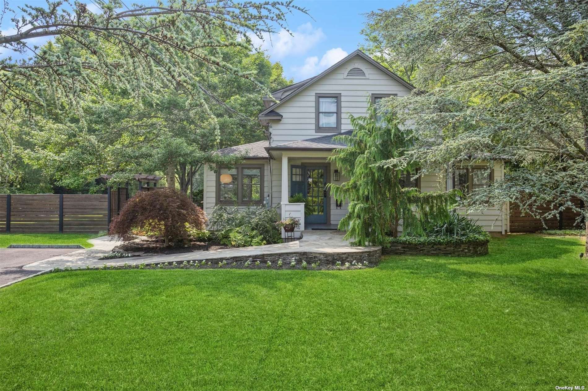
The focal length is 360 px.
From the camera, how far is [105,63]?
11.8 feet

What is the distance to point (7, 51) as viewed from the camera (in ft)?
11.7

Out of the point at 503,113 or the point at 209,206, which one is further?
the point at 209,206

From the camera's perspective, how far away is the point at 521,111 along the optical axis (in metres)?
5.56

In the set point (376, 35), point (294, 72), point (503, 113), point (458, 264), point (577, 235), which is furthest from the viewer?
point (294, 72)

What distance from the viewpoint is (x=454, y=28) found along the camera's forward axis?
7.35 meters

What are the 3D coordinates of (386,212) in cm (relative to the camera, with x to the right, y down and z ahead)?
(215, 39, 830)

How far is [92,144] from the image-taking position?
1372cm

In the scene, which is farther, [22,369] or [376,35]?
[376,35]

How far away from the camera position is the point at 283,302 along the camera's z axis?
5086mm

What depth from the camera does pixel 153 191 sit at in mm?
9406

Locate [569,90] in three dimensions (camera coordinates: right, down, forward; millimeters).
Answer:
(3935, -1500, 5137)

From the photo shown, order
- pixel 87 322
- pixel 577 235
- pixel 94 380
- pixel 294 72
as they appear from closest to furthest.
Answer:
pixel 94 380 < pixel 87 322 < pixel 577 235 < pixel 294 72

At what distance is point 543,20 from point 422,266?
518cm

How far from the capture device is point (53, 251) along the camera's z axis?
9961 millimetres

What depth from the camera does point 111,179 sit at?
529 inches

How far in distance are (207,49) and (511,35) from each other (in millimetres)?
6530

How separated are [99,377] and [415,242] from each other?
285 inches

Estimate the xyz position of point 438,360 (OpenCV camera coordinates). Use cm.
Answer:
(148, 169, 368)

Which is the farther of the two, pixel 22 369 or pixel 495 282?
pixel 495 282

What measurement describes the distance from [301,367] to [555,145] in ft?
19.4

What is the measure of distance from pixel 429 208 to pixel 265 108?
43.7 feet

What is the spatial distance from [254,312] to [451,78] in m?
7.97
